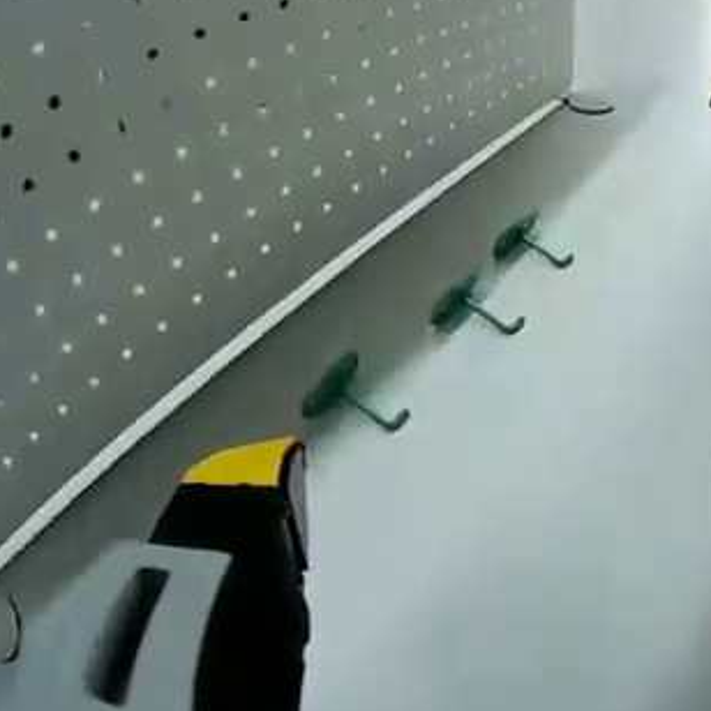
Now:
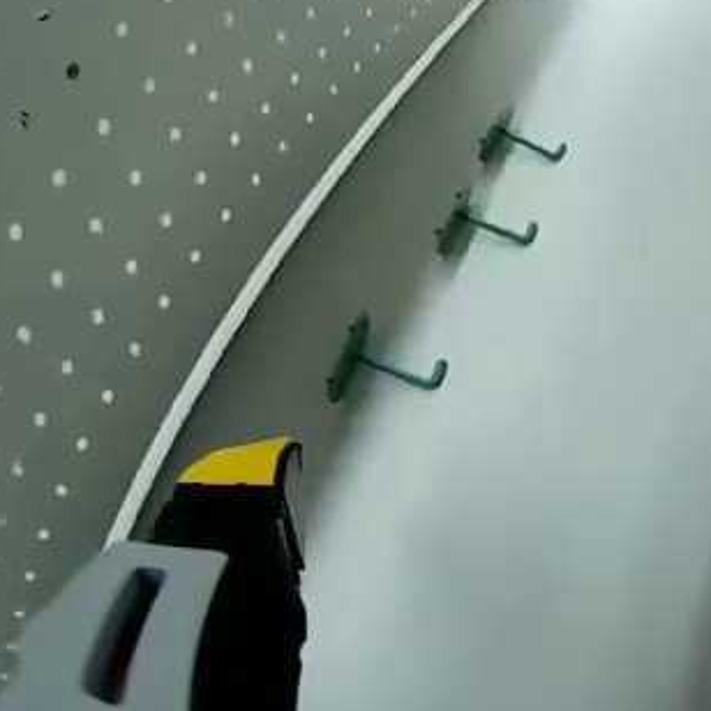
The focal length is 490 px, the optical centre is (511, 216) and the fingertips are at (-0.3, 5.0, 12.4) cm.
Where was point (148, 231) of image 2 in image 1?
[163, 265]
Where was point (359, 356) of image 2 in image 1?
[341, 389]
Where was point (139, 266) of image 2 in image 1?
[146, 292]
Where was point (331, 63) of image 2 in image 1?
[384, 146]
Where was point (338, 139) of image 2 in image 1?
[378, 213]
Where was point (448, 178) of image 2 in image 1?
[464, 262]
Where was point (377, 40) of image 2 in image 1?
[431, 134]
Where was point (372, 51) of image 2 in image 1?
[425, 143]
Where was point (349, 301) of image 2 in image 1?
[348, 346]
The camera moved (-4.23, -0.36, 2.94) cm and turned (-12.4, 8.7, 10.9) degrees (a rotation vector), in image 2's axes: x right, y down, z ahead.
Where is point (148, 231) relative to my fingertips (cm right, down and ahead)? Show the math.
Match in image 1: (163, 265)
Lens distortion: too large to triangulate
Depth ≈ 16.1 cm
Right of the camera ≈ -15.0 cm
Down from the camera ≈ 0.7 cm
From the fingertips = (right, down, depth) - fingertips = (-15.0, 0.7, 16.1) - (-0.3, 5.0, 12.4) = (-14.7, -4.3, 3.7) cm
Is that point where the fingertips would close? no
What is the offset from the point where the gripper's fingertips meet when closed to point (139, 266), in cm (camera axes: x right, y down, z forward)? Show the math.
Match in image 1: (146, 292)
Lens distortion: too large to triangulate
Depth ≈ 15.8 cm
Right of the camera ≈ -15.3 cm
Down from the camera ≈ 2.1 cm
From the fingertips = (right, down, depth) - fingertips = (-15.3, 2.1, 15.8) - (-0.3, 5.0, 12.4) = (-15.0, -2.9, 3.4) cm
Is that point where the fingertips would close? no
